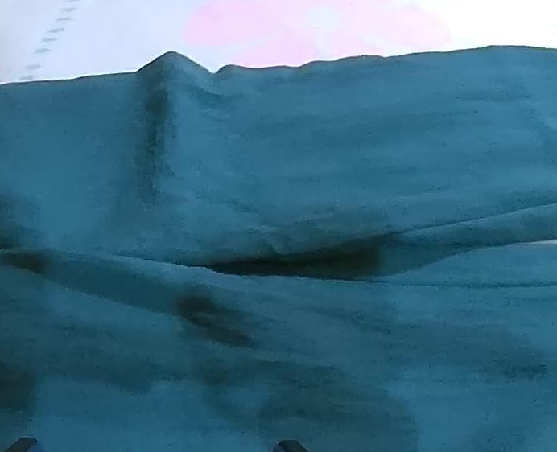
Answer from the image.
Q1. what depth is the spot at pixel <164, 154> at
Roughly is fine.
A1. About 0.34 m from the camera.

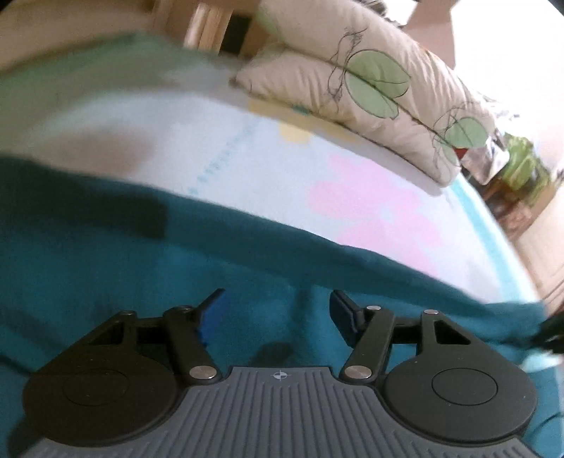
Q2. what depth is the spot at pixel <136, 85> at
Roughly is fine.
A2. About 0.37 m from the camera.

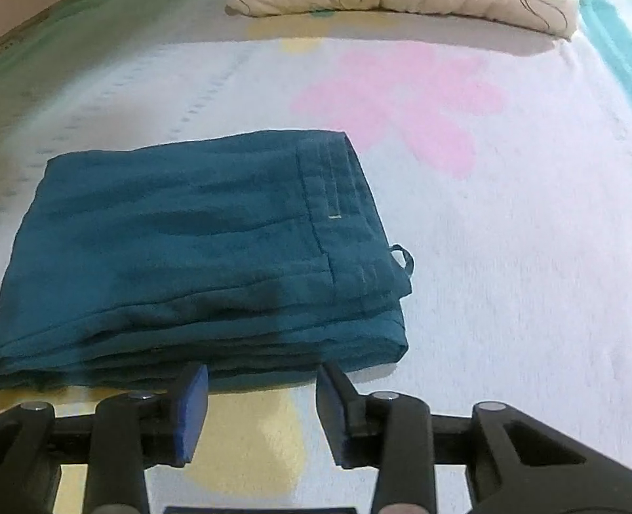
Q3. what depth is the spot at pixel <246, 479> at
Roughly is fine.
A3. About 0.26 m from the camera.

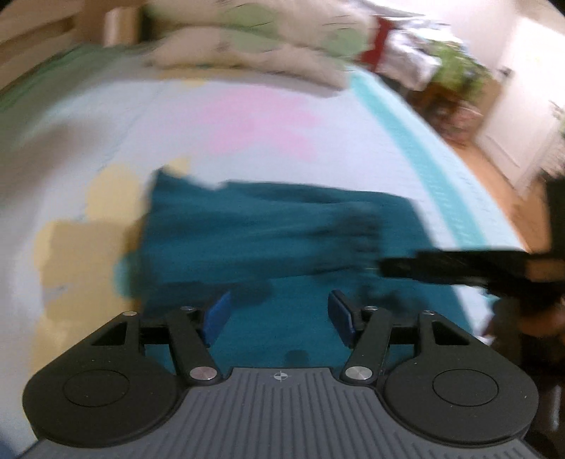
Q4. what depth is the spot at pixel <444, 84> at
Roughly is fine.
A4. About 1.21 m from the camera.

